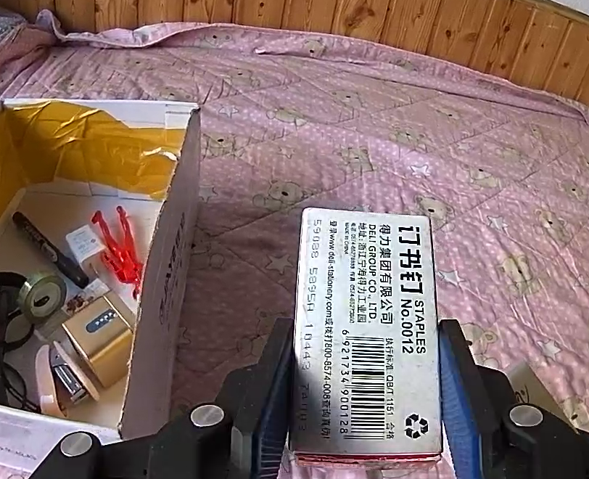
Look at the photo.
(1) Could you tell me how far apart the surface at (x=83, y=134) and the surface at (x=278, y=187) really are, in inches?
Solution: 9.0 in
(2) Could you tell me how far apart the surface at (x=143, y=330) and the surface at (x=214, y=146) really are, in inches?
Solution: 14.3 in
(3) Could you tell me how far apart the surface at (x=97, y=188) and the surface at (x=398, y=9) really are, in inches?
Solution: 23.1 in
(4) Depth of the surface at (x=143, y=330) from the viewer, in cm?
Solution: 23.5 cm
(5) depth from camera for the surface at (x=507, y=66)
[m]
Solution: 0.766 m
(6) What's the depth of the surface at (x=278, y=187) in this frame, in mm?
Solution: 512 mm
